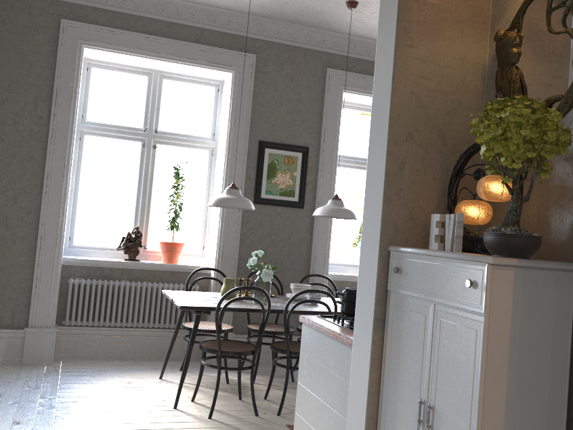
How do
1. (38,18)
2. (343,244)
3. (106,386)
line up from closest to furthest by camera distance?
(106,386) → (38,18) → (343,244)

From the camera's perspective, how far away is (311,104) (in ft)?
19.6

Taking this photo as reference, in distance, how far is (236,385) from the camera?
501 centimetres

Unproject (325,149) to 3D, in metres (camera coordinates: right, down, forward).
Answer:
(0.39, -0.66, 5.99)

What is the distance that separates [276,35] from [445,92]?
359 cm

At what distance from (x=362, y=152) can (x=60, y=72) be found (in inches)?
247

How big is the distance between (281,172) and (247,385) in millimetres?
2035

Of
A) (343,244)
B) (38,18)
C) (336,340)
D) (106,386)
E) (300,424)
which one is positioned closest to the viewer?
(336,340)

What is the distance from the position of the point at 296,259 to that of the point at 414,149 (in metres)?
3.53

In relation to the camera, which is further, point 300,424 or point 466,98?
point 300,424

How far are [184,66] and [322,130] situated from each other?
4.82ft

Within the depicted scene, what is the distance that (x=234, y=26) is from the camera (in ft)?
18.7

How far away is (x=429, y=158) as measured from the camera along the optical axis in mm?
2522

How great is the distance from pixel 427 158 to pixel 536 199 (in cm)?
47

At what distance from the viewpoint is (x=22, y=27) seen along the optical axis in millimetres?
5106

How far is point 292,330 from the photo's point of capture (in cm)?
527

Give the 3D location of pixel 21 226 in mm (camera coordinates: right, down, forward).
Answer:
(-2250, 97, 5116)

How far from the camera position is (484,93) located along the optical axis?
8.57 feet

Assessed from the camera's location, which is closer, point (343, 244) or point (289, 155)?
point (289, 155)

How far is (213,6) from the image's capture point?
215 inches

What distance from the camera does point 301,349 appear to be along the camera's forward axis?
3313 mm

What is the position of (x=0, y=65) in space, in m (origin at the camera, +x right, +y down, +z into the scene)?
(-2.41, -1.26, 5.05)

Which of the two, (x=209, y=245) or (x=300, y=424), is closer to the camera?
(x=300, y=424)
